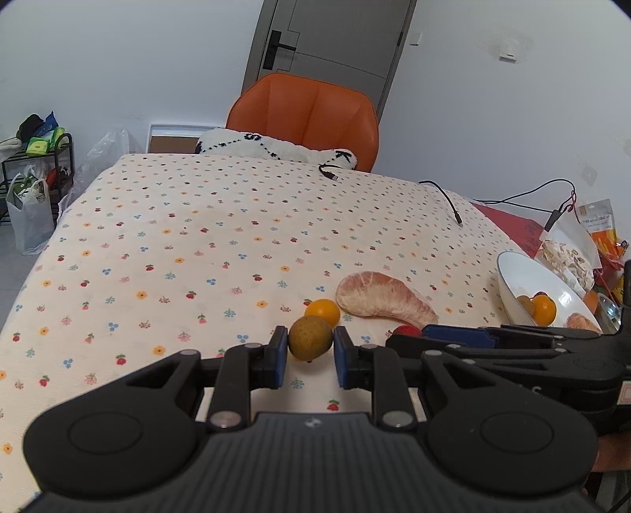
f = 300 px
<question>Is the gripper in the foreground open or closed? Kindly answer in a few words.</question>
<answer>Closed around a round object.</answer>
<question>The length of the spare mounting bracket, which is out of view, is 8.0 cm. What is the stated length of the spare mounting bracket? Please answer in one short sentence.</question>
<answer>The stated length of the spare mounting bracket is 8.0 cm.</answer>
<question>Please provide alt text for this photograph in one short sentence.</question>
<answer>A black robotic gripper works at a table covered with a patterned cloth, with an orange chair and a grey door in the background.</answer>
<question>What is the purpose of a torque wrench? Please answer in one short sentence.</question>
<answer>A torque wrench is used to tighten a fastener to a specified torque.</answer>
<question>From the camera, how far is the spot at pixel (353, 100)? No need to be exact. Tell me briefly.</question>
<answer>82 cm, roughly.</answer>
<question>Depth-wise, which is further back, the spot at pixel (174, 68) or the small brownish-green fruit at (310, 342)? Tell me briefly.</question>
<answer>Farther: the spot at pixel (174, 68)</answer>
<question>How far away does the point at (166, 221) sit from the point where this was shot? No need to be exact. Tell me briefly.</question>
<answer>Somewhere near 26 cm.</answer>
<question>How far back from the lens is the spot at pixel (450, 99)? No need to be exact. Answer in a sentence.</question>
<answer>It's 114 cm away.</answer>
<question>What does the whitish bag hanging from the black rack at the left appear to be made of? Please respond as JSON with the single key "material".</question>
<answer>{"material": "plastic"}</answer>
